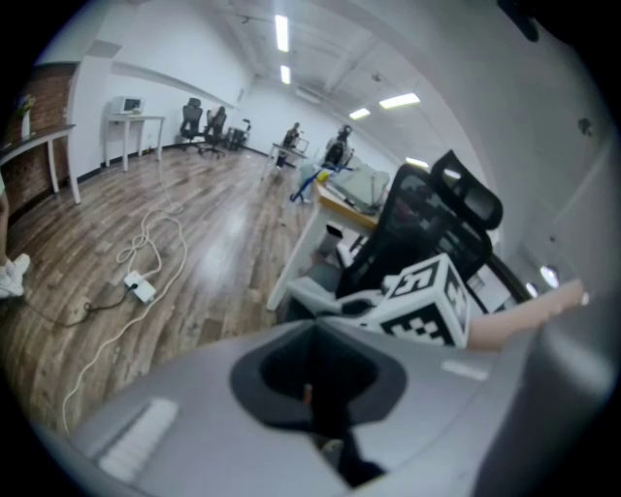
Q: How far off is the point at (413,327) from whoever took this picture? Use m.
A: ~0.09 meters
Q: Which is further into the scene, the point at (432,154) or the point at (274,186)?
A: the point at (432,154)
Q: Distance of the point at (401,135) from the lens? Use m.
A: ~3.44 meters
Q: Guess how far the point at (186,308) is from the lens. Use m.
A: ~0.61 meters
Q: farther from camera: the point at (401,239) or the point at (344,242)?
A: the point at (344,242)
Q: Measure the straight-line distance from the point at (401,135) to the point at (413,327). Use m.
A: ~5.64 meters
